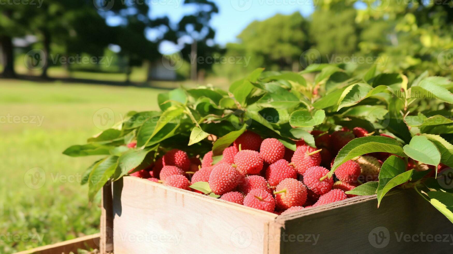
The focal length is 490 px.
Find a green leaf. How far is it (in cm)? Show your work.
Location: (367, 148)
Edges: (336, 155), (398, 142)
Apparent size = √((398 − 336)² + (155 − 142)²) = 63 px
Real size ≈ 6.1 cm
Distance = focal length × real size / apparent size = 490 × 6.1 / 63 = 47.4 cm
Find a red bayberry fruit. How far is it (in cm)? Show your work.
Location: (290, 193)
Edges: (275, 200), (306, 187)
Apparent size = √((306 − 275)² + (200 − 187)²) = 34 px
Real size ≈ 3.2 cm
Distance = focal length × real size / apparent size = 490 × 3.2 / 34 = 46.1 cm
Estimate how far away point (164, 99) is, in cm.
66.6
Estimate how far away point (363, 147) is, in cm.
46.5
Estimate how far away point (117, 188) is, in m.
0.587
